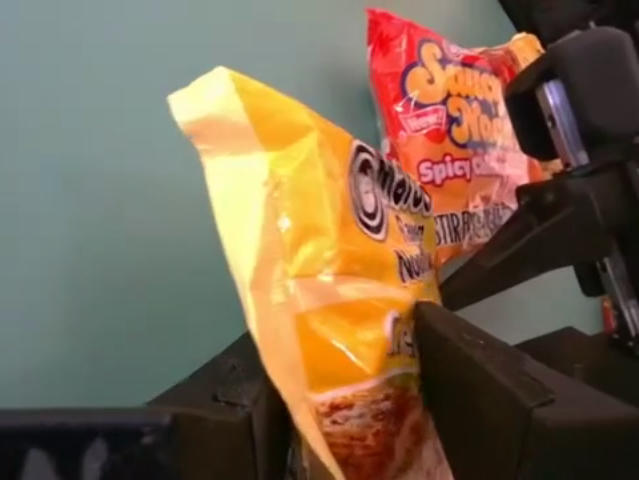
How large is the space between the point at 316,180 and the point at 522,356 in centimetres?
4.7

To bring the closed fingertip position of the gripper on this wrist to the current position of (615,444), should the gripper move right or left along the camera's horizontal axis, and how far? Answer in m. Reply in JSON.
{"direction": "right", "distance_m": 0.019}

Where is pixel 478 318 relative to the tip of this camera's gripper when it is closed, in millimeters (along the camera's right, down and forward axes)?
(73, 21, 116)

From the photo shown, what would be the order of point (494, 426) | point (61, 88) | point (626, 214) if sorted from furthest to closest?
point (626, 214), point (61, 88), point (494, 426)

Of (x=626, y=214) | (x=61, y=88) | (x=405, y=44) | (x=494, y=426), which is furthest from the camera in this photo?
(x=405, y=44)

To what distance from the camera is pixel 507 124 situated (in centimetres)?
22.5

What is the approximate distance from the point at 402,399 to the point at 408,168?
11.7 cm

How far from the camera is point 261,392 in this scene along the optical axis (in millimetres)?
64

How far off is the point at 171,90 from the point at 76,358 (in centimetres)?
8.8

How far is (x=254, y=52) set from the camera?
0.17 meters

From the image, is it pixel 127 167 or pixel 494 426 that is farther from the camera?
pixel 127 167

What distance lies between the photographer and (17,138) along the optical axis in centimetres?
10.9

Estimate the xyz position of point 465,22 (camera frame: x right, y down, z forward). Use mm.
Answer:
(111, -166, 328)

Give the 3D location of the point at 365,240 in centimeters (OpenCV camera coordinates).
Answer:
(0.9, 0.0, 8.6)

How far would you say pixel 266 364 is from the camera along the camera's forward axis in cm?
6.9

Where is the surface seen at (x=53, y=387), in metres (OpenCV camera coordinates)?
(-0.061, 0.034, 0.099)

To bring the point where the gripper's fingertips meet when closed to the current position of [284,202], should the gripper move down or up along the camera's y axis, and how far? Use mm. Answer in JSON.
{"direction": "up", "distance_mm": 26}

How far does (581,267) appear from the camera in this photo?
0.590ft

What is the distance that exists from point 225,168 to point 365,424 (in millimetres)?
52

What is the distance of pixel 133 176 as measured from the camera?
4.96 inches

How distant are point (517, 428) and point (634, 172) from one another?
4.88 inches

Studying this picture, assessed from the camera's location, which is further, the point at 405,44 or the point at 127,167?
the point at 405,44

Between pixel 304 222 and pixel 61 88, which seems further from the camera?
pixel 61 88

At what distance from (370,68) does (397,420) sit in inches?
6.06

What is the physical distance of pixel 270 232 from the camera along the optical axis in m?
0.07

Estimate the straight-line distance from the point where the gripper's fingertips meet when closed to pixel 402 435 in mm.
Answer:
30

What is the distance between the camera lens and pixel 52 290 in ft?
0.34
